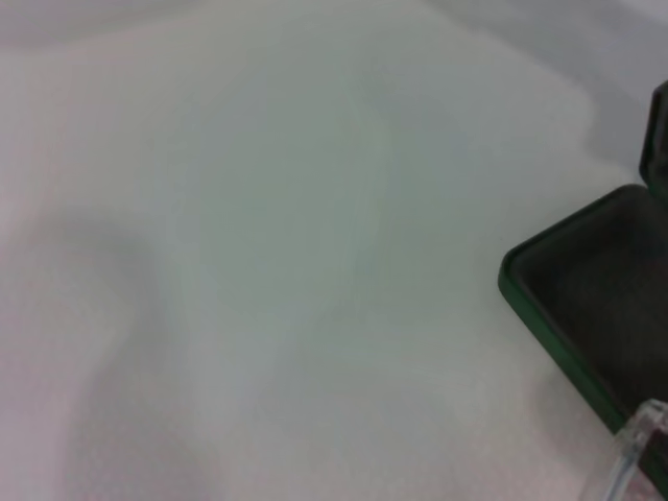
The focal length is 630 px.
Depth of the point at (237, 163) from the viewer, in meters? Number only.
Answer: 0.243
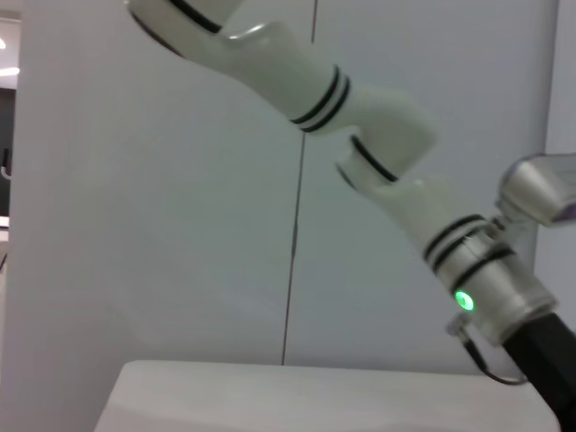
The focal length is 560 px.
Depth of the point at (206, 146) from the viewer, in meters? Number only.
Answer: 0.682
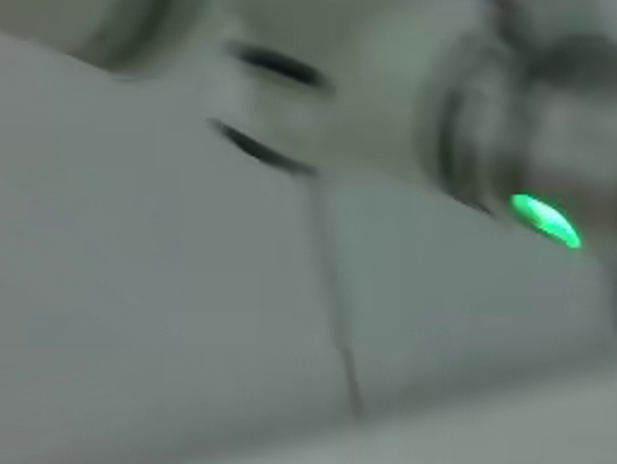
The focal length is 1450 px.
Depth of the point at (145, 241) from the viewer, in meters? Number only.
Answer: 0.701
